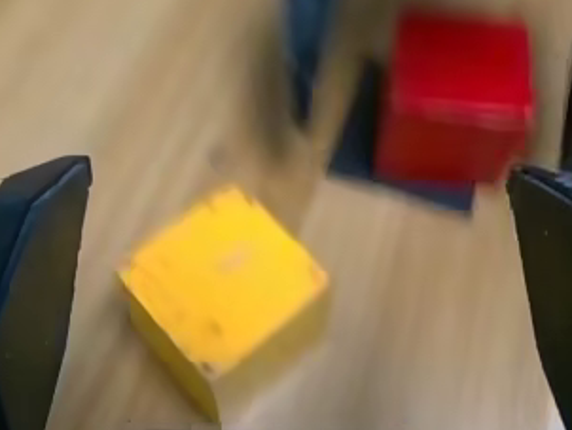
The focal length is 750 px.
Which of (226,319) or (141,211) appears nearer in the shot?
(226,319)

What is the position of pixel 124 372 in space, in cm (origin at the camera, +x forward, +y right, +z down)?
(20.7, -4.5, 4.3)

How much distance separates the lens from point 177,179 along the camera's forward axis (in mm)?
240

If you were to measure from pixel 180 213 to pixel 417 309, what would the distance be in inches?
3.03

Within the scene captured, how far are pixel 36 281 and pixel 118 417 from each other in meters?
0.12

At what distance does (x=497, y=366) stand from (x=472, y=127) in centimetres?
6.6

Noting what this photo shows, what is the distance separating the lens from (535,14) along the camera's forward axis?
0.28 meters

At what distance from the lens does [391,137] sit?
0.22m

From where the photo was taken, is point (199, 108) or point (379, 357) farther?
point (199, 108)

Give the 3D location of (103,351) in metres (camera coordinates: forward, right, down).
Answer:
(0.210, -0.051, 0.038)

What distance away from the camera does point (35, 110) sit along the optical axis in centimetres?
25.1

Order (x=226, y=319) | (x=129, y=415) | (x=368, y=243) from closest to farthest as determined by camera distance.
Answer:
1. (x=226, y=319)
2. (x=129, y=415)
3. (x=368, y=243)

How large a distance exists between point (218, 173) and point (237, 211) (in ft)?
0.17

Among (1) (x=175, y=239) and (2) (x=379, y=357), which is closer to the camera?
(1) (x=175, y=239)

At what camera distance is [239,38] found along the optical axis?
0.889ft

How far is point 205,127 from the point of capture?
25.0cm

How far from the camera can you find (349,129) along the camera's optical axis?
0.823 feet

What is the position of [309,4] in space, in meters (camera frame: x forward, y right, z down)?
(0.204, 0.006, -0.058)

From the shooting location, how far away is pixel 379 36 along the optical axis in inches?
10.73

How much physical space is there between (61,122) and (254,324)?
0.12 m

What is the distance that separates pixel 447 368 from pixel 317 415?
3.8 centimetres

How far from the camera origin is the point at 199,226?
188mm

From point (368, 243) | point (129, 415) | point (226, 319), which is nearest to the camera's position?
point (226, 319)
